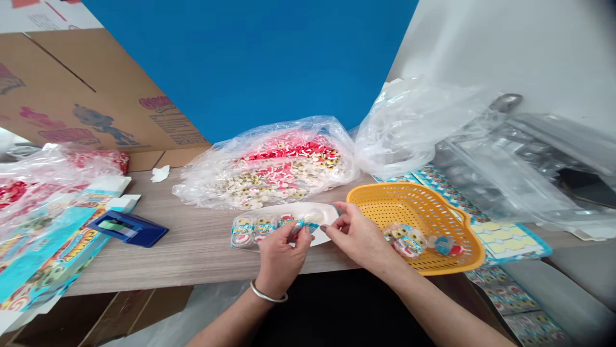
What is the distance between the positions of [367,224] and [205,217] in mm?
446

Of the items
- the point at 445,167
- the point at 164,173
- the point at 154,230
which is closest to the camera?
the point at 154,230

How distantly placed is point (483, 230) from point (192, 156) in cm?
101.0

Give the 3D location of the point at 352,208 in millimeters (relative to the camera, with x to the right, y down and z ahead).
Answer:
(83, 81, 256)

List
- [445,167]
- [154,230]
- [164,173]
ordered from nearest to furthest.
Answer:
[154,230]
[445,167]
[164,173]

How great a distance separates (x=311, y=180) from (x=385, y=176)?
0.244 metres

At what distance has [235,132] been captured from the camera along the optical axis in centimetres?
48.4

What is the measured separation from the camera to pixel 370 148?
1.168ft

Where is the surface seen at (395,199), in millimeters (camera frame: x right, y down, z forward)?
(270, 104, 440)

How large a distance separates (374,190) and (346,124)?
289 mm

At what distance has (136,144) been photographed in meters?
0.603

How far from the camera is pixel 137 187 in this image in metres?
0.543

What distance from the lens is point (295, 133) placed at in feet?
1.640

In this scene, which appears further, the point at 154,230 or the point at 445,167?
the point at 445,167

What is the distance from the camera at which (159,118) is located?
20.47 inches

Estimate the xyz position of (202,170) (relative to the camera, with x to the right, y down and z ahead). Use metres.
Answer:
(-0.322, -0.011, 0.480)

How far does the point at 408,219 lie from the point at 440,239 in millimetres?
81

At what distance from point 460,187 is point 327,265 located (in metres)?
0.492

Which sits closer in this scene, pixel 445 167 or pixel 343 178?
pixel 343 178

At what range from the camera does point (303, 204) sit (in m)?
0.426

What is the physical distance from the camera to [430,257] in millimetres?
324

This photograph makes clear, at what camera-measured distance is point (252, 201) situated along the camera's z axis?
1.468 ft

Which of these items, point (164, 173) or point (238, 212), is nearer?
point (238, 212)
